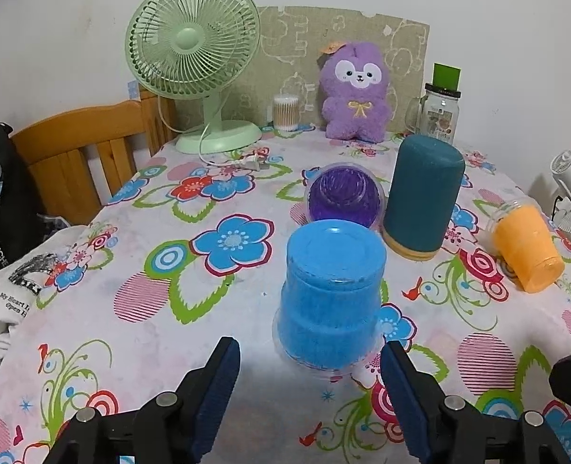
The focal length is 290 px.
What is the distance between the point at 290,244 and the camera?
15.4cm

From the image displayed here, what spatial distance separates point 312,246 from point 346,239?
0.019 metres

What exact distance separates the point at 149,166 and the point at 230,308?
37.3 cm

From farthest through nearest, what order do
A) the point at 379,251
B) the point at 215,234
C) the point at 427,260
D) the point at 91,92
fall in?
the point at 91,92 > the point at 215,234 > the point at 427,260 > the point at 379,251

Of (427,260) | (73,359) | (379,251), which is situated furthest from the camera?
(427,260)

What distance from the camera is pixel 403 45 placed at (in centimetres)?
51.1

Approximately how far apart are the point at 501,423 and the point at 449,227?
0.292 m

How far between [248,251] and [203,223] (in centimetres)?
7.6

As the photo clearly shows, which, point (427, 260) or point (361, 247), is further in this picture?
point (427, 260)

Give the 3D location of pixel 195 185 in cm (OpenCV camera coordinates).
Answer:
(-12.8, -6.7, 39.9)

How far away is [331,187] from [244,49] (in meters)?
0.299

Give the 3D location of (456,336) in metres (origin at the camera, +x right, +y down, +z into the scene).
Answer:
(0.133, 0.079, 0.187)

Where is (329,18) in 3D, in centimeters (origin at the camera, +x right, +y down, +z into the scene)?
(8.2, -46.1, 49.3)

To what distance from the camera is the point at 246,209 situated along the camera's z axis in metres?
0.340

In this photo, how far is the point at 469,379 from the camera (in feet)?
0.508

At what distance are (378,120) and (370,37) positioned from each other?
8.14 inches

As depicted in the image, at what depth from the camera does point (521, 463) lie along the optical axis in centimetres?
3.7

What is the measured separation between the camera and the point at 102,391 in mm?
155

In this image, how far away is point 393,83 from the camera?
0.567 metres

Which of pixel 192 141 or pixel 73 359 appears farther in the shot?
pixel 192 141

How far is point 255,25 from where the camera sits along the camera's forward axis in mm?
373

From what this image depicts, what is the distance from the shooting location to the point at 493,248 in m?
0.274
